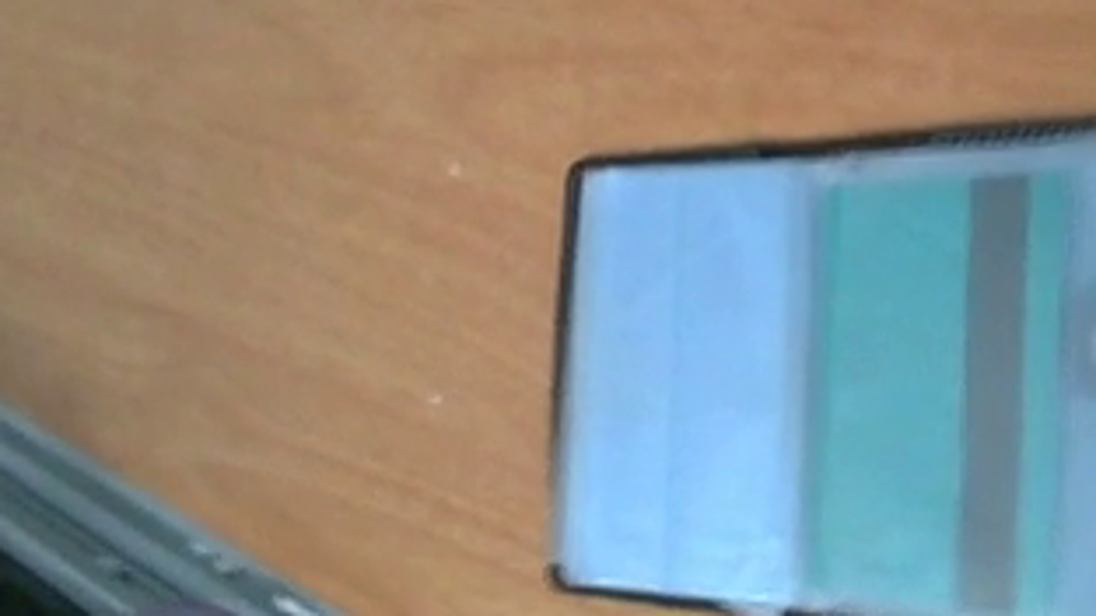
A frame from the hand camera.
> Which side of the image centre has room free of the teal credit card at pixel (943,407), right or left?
Left.
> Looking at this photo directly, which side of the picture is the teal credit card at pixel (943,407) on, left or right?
Right.
